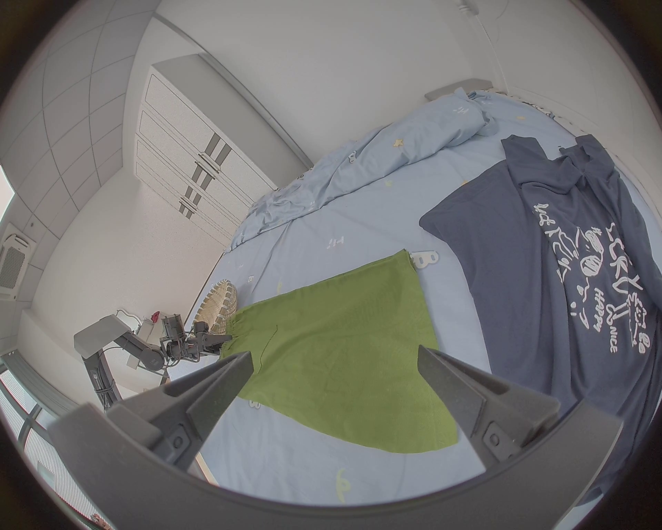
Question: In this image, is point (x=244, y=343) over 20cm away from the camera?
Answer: Yes

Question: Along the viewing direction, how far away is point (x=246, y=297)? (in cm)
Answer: 59cm

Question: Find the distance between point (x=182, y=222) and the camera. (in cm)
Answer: 199cm

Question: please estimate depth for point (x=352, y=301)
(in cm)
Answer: 28cm

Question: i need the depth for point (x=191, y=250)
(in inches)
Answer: 89in

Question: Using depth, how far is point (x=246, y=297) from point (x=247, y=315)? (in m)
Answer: 0.15m

